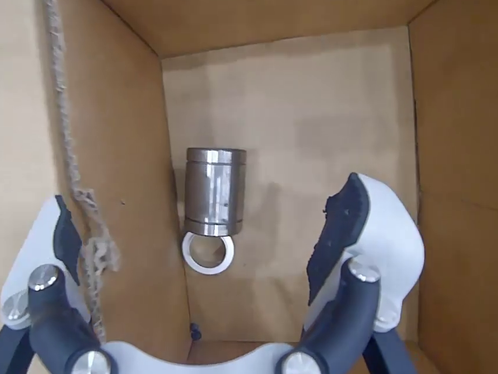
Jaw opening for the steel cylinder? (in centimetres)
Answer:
5 cm
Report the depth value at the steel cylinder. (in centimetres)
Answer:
21 cm
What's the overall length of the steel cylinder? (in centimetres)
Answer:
7 cm
